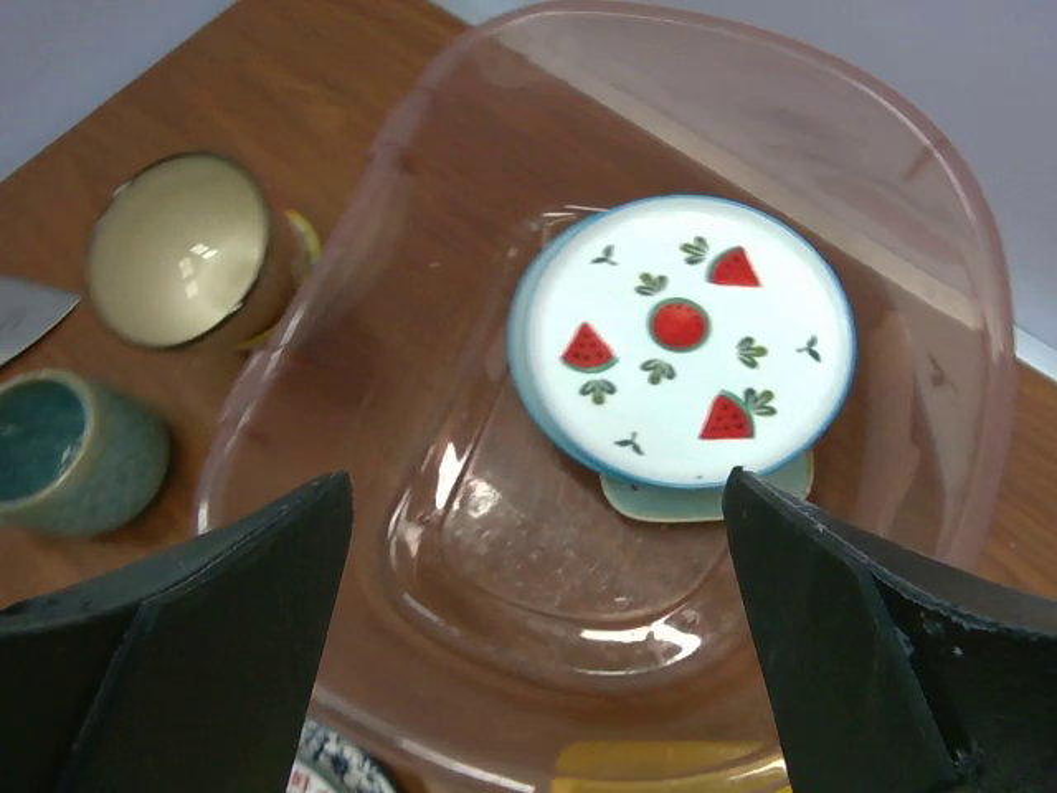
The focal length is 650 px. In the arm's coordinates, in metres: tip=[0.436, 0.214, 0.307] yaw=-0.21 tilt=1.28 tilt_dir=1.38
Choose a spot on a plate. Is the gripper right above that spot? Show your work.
Plate: at (681, 339)
Spot straight below the gripper: (581, 611)
Error right in the picture ≈ 0.070 m
Error up in the picture ≈ 0.164 m
Picture right, in the arm's axes = (cos(yaw), sin(yaw)) = (cos(-0.21), sin(-0.21)) = (0.978, -0.208)
Picture up, in the arm's axes = (-sin(yaw), cos(yaw)) = (0.208, 0.978)
Move = error right * picture right + error up * picture up = 0.070 * (0.978, -0.208) + 0.164 * (0.208, 0.978) = (0.103, 0.146) m
Goal = tip + move = (0.436, 0.214) + (0.103, 0.146) = (0.539, 0.360) m
Distance to move = sqrt(0.103^2 + 0.146^2) = 0.179 m
Lined up (within 0.02 m)? 0.179 >= 0.02, so no
